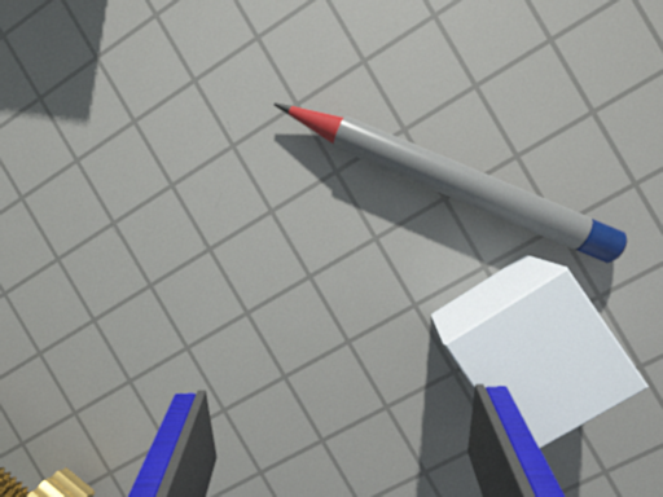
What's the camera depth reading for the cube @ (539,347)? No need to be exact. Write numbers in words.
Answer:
Twelve centimetres
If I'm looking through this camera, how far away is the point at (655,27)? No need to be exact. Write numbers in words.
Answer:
Fourteen centimetres
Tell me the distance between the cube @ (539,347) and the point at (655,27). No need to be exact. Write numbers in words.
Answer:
Eleven centimetres
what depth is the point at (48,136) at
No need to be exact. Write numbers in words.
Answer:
Seventeen centimetres
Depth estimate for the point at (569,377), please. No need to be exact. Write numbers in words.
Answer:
Twelve centimetres
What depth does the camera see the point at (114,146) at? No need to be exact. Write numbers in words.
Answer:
Seventeen centimetres
